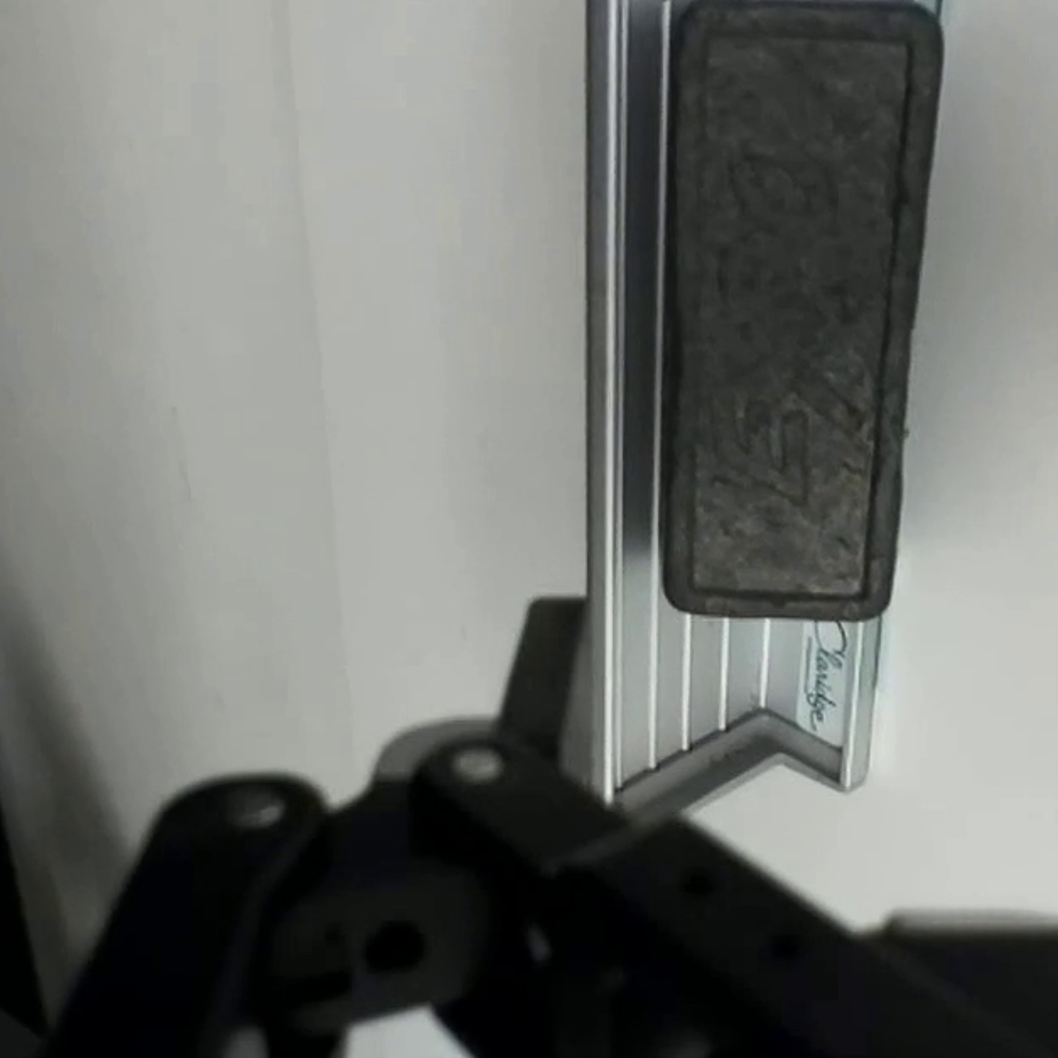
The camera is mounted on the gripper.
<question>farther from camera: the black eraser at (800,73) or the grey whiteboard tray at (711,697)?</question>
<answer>The grey whiteboard tray</answer>
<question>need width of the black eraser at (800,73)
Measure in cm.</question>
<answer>Approximately 5.1 cm</answer>
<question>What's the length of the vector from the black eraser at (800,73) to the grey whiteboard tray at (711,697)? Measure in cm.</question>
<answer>Approximately 15.9 cm</answer>
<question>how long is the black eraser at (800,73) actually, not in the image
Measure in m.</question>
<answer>Approximately 0.127 m</answer>
